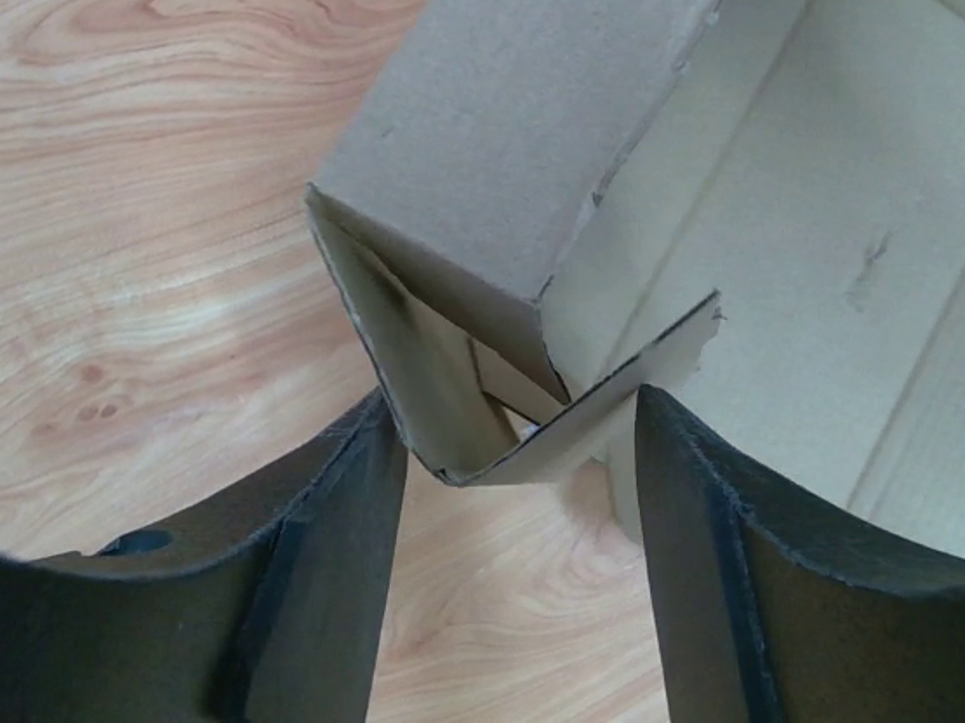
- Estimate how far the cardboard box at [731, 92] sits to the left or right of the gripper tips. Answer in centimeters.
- Right by 6.8 centimeters.
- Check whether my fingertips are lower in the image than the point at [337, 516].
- No.
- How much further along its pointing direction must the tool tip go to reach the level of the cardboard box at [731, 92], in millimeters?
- Roughly 129 millimeters.
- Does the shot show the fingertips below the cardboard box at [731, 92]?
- Yes.
